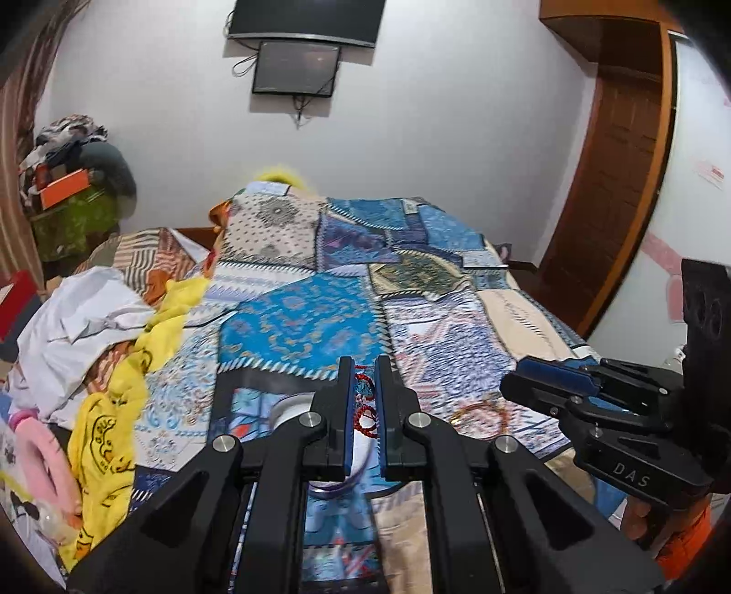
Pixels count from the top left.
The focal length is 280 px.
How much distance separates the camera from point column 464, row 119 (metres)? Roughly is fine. About 1.35 m.
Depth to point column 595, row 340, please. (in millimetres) About 1060 mm.
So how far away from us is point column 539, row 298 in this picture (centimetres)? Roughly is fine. About 189 cm.
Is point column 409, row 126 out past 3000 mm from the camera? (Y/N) N.
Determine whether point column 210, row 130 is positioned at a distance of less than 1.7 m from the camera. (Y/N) Y.
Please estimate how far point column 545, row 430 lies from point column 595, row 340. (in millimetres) About 1277 mm.
